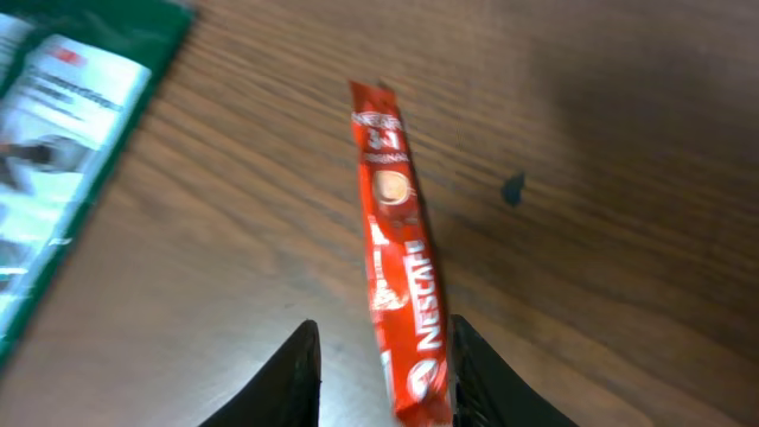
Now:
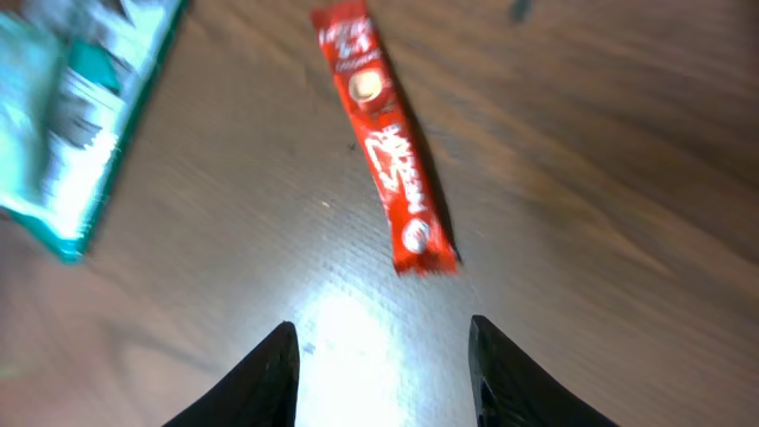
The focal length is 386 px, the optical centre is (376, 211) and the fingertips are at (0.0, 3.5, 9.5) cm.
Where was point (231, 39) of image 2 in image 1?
[172, 214]
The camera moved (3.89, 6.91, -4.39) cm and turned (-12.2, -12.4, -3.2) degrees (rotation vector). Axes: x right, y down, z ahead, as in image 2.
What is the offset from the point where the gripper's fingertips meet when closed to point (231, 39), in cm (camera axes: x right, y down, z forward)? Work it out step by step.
Match in image 1: (172, 214)
Lens distortion: small
Without the rotation = (172, 214) rotated by (12.2, 12.4, 3.2) degrees = (268, 125)
Shift in y = 125 − 39 = 86 px
Pixels from centre = 125 − 211 = -86 px
Depth = (focal length × move down − pixels from centre × move ahead) / shift = (386 × 6.91 − (-86) × (-4.39)) / 86 = (2667.26 − 377.54) / 86 = 2289.72 / 86 = 26.6 cm
Right of the camera = (x − centre x) × depth / focal length = (231 − 376) × 26.6 / 386 = -10.0 cm
Down from the camera = (y − centre y) × depth / focal length = (39 − 211) × 26.6 / 386 = -11.9 cm
From the fingertips = (right, down, depth) − fingertips = (-10.0, -11.9, 26.6) − (0.0, 3.5, 9.5) = (-10.0, -15.4, 17.1) cm
Between the fingers? no
